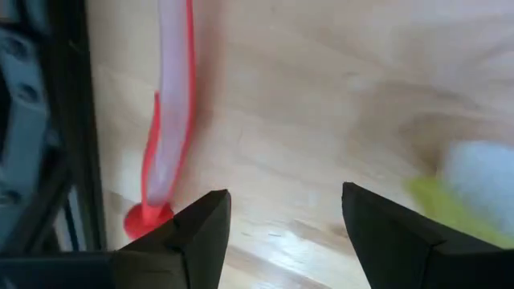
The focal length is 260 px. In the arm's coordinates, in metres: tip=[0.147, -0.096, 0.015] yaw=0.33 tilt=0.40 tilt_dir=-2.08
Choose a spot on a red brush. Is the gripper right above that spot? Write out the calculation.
Red brush: at (150, 213)
Where the gripper would land: (296, 153)
Gap right in the image: about -0.086 m
Gap up in the image: about -0.050 m
Image right, in the arm's axes = (cos(yaw), sin(yaw)) = (cos(0.33), sin(0.33)) = (0.946, 0.324)
Image up, in the arm's axes = (-sin(yaw), cos(yaw)) = (-0.324, 0.946)
Move = gap right * image right + gap up * image up = -0.086 * (0.946, 0.324) + (-0.050) * (-0.324, 0.946) = (-0.065, -0.075) m
New position = tip + move = (0.147, -0.096) + (-0.065, -0.075) = (0.082, -0.171) m
Length of the move = sqrt((-0.065)^2 + (-0.075)^2) = 0.099 m
Lined up (within 0.02 m)? 0.099 >= 0.02, so no
